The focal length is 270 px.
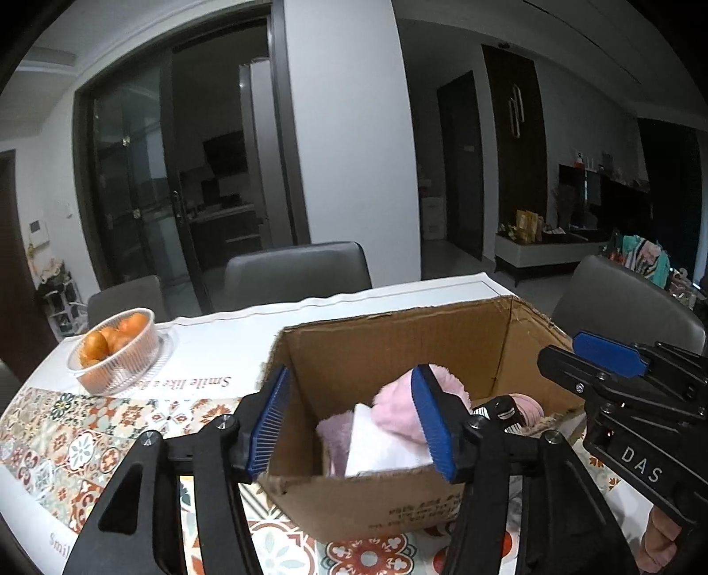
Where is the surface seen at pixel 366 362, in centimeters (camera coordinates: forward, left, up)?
(25.0, -1.4, -5.7)

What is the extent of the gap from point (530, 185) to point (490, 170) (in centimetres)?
43.6

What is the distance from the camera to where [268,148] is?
1251mm

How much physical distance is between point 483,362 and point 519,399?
73 mm

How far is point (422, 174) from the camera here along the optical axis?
3.268m

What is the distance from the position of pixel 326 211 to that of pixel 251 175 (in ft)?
1.813

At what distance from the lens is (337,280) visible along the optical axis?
637 mm

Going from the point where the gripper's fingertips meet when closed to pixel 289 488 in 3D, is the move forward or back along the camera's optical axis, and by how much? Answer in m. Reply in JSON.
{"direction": "back", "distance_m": 0.026}

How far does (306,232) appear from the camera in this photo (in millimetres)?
1354

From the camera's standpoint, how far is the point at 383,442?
0.612 feet

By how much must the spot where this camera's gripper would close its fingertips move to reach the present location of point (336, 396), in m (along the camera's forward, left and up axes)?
(0.137, 0.014, -0.064)

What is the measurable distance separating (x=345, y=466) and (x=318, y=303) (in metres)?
0.438

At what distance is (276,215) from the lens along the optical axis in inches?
56.10

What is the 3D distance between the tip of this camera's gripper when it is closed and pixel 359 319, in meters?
0.106

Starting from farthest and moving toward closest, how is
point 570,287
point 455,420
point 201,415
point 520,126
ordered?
1. point 520,126
2. point 570,287
3. point 201,415
4. point 455,420

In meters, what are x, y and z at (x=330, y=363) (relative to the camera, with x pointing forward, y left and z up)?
(0.247, 0.018, -0.058)

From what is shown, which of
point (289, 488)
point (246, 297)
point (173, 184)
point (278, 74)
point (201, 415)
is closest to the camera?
point (289, 488)

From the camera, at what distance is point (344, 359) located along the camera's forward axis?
24.7 cm

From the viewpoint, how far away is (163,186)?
3.969 ft

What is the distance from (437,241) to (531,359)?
343.5 cm

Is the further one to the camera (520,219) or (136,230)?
(520,219)

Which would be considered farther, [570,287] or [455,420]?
[570,287]

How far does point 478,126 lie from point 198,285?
110.07 inches

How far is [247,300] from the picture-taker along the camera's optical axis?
63.5 cm

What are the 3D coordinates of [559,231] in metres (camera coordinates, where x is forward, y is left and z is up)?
(1.967, -1.990, 0.662)

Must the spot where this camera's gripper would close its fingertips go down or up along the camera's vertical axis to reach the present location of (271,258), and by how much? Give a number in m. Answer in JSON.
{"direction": "up", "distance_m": 0.140}

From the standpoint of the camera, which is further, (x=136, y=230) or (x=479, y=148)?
(x=479, y=148)
